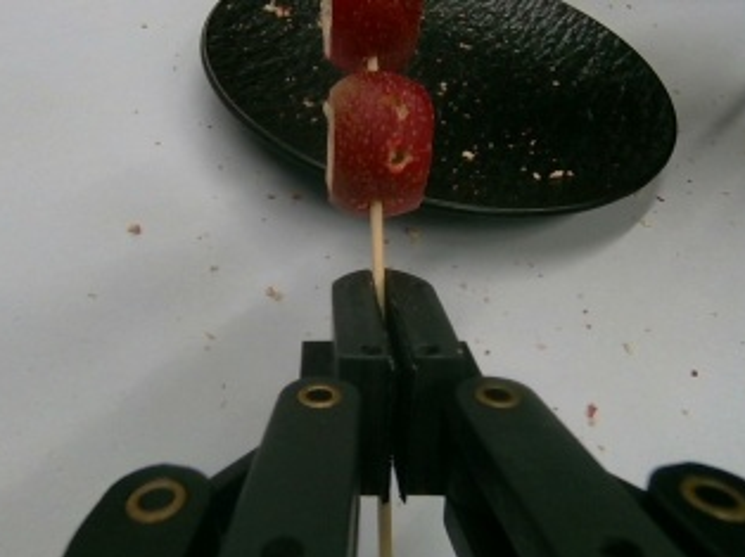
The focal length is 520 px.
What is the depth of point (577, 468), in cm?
5.2
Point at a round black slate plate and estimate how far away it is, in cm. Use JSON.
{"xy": [556, 124], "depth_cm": 22.6}
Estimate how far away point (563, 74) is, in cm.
25.1
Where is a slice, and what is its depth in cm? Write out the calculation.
Position in the image: (378, 107)
Opposite edges: (379, 72), (379, 200)
Apparent size = 200 - 72 = 128 px
Actual size ≈ 2.2 cm
Distance from the camera = focal length * actual size / apparent size = 520 * 2.2 / 128 = 8.9 cm
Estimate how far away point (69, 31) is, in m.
0.25
